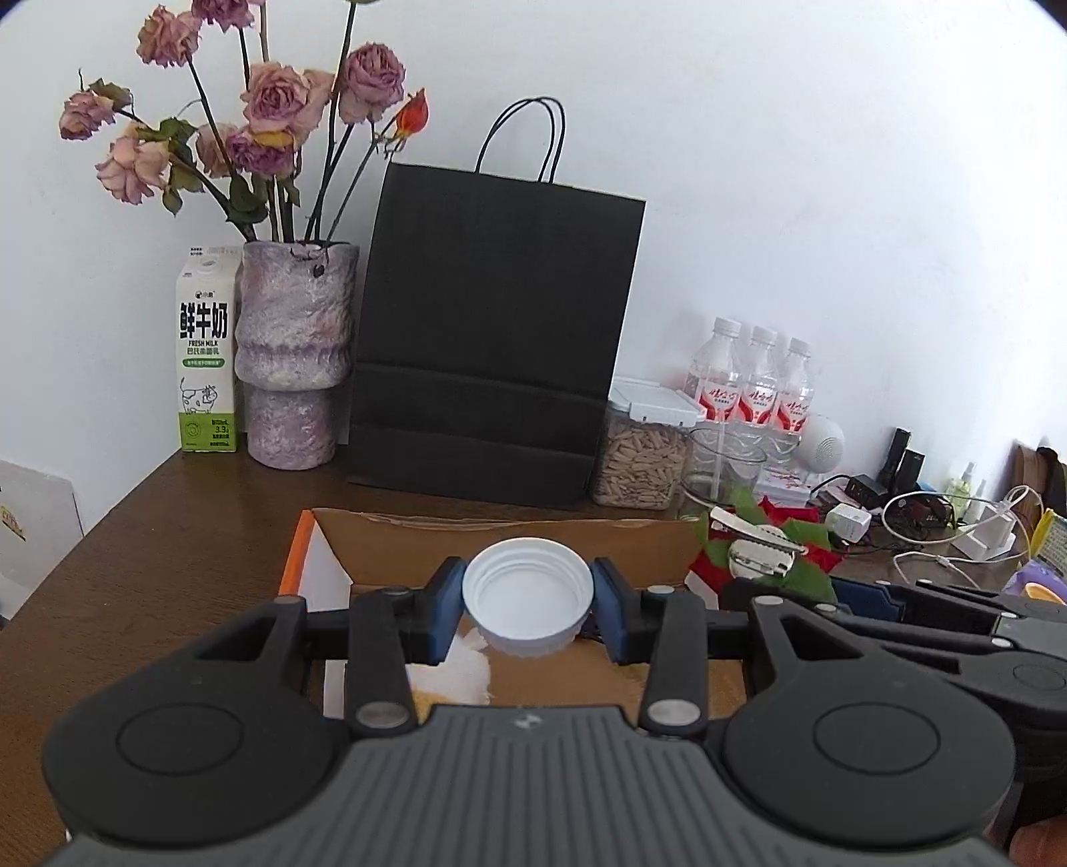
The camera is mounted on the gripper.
Prompt: Of the milk carton at <207, 353> and the black paper bag at <494, 333>, which is physically wider?
Response: The black paper bag

Prompt: Going by the photo, to move the milk carton at <207, 353> to where the black paper bag at <494, 333> is, would you go right or left?
Response: Right

Prompt: For a robot that picked up the white plastic lid, which way would it carry it to reach the milk carton at <207, 353>, left or right in the frame?
Response: Left

Prompt: Toward the white plastic lid, does the milk carton at <207, 353> need to move up or down in the image?
Response: Down

Prompt: Would carrying the milk carton at <207, 353> to the white plastic lid move it farther from the camera or closer to the camera?
Response: Closer

Prompt: If the white plastic lid is the reference, is the black paper bag at <494, 333> farther from the camera or closer?
Response: Farther

Prompt: To drag the black paper bag at <494, 333> across to the white plastic lid, does it go up or down in the image?
Response: Down

